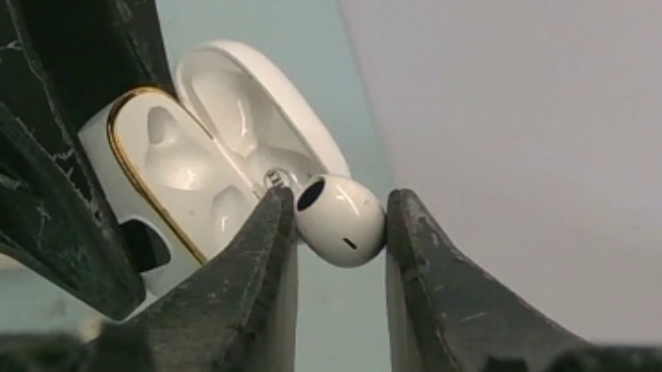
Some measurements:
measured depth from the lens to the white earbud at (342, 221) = 13.5 centimeters
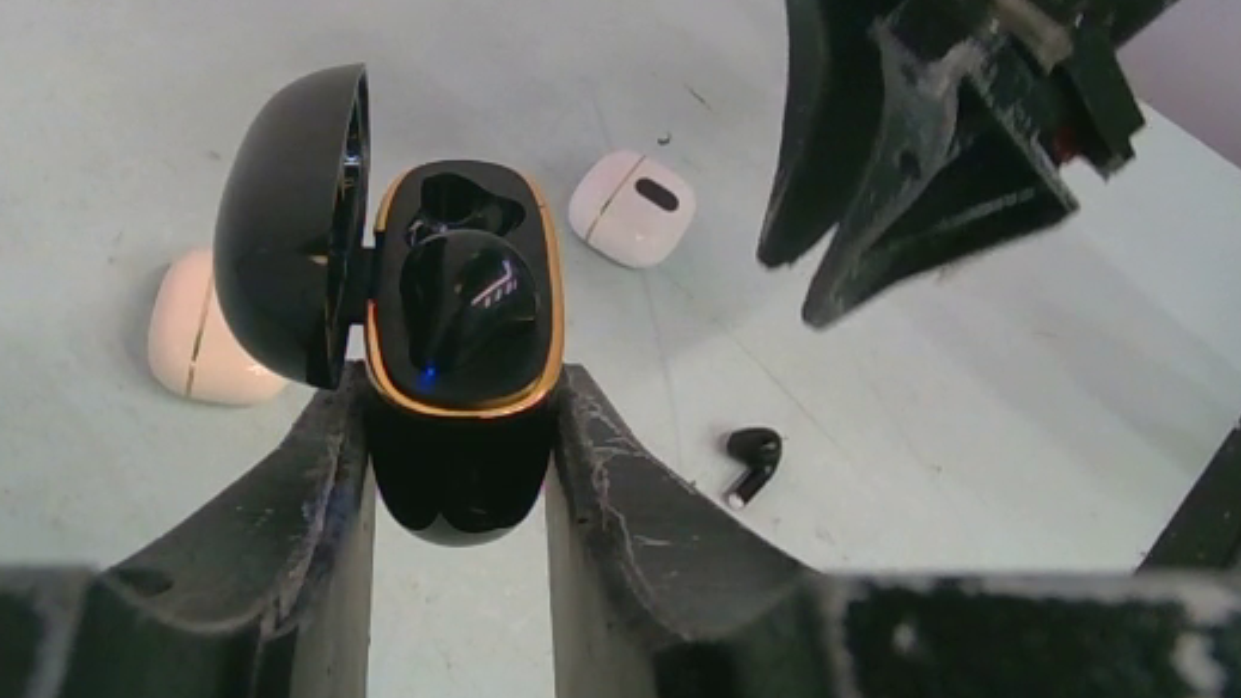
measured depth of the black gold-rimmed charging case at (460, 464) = 11.3 centimeters
